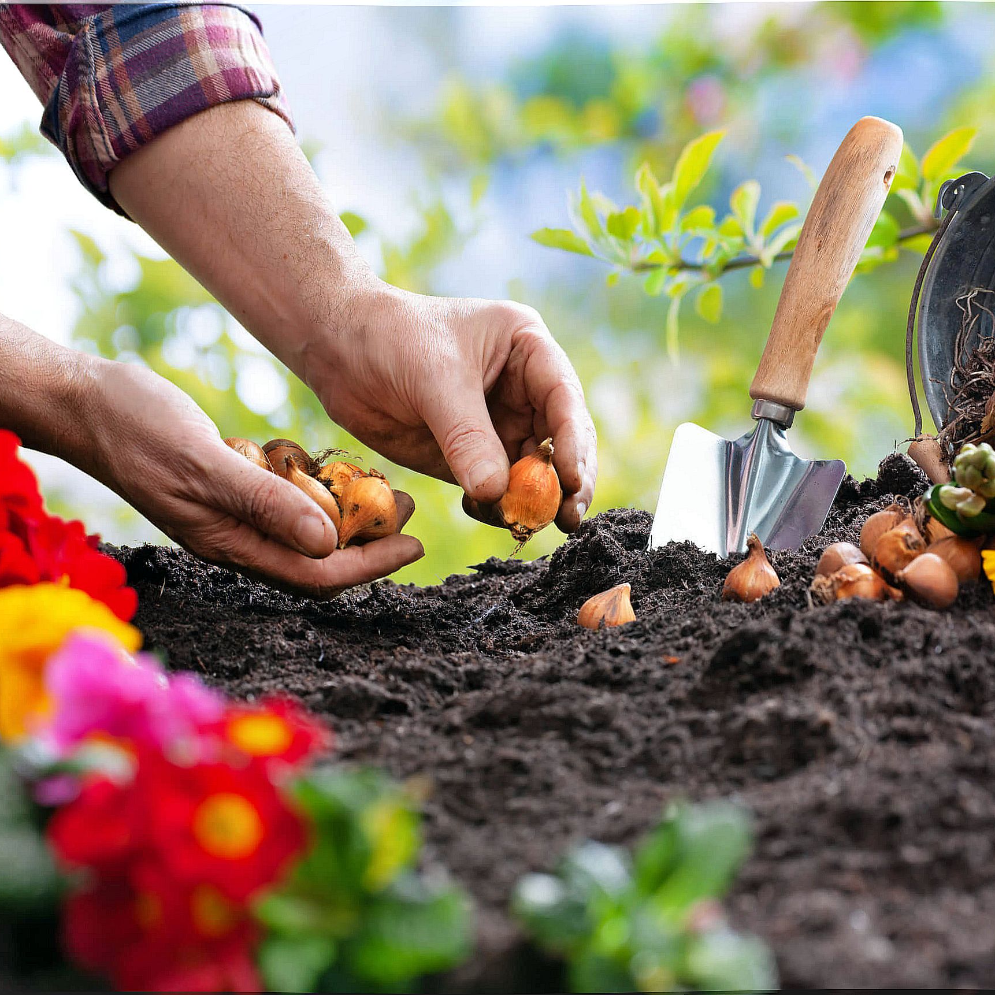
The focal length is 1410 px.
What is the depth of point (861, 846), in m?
0.38
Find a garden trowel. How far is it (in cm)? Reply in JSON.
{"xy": [780, 379], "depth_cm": 67.3}
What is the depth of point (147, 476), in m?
0.59
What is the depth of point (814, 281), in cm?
66.6
